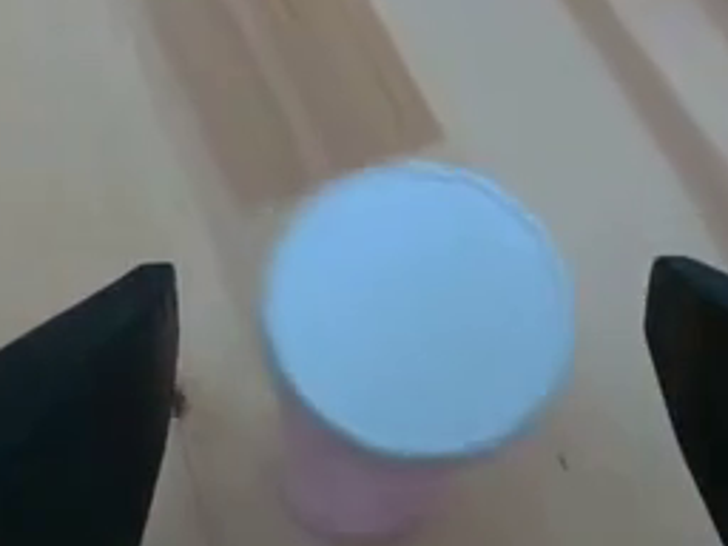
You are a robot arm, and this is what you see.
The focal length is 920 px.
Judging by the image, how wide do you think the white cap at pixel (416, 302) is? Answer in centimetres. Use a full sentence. A grasp on the white cap at pixel (416, 302) requires a jaw opening of about 2.6 cm.
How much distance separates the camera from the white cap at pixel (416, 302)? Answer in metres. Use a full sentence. The white cap at pixel (416, 302) sits 0.078 m from the camera.
